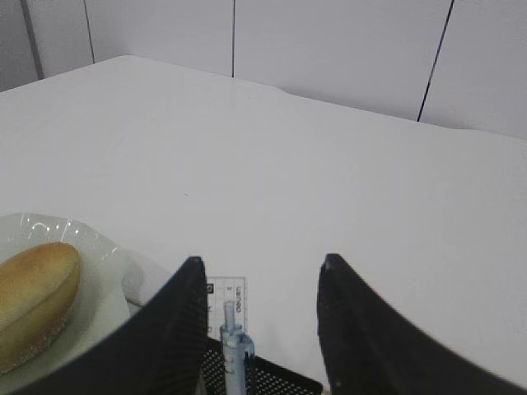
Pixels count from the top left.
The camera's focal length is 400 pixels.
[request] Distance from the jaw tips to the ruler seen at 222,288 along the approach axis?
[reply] Approx. 64 millimeters.
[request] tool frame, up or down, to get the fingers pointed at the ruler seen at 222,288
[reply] Down.
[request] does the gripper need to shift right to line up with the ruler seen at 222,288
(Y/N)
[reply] N.
